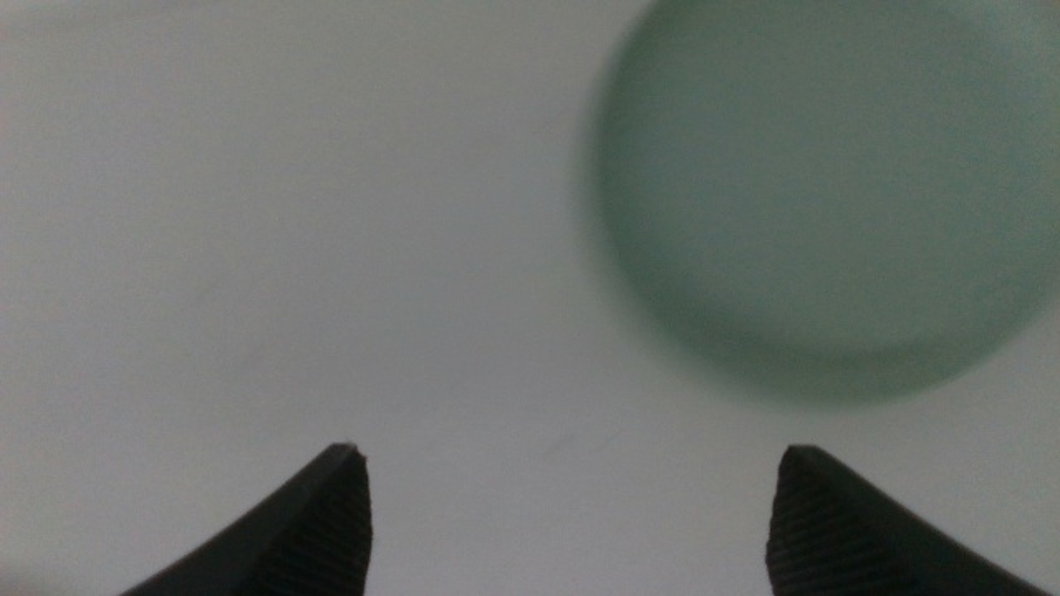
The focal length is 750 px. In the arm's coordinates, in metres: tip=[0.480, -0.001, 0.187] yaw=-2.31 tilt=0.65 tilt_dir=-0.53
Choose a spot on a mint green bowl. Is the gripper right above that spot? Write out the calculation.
Mint green bowl: at (822, 189)
Spot straight below the gripper: (617, 515)
Error right in the image ≈ 0.080 m
Error up in the image ≈ 0.119 m
Image right, in the arm's axes = (cos(yaw), sin(yaw)) = (cos(-2.31), sin(-2.31)) = (-0.674, -0.739)
Image up, in the arm's axes = (-sin(yaw), cos(yaw)) = (0.739, -0.674)
Move = error right × image right + error up × image up = 0.080 × (-0.674, -0.739) + 0.119 × (0.739, -0.674) = (0.034, -0.139) m
Goal = tip + move = (0.480, -0.001) + (0.034, -0.139) = (0.514, -0.140) m
Distance to move = √(0.034² + (-0.139)²) = 0.143 m
Lined up (within 0.02 m)? 0.143 ≥ 0.02, so no
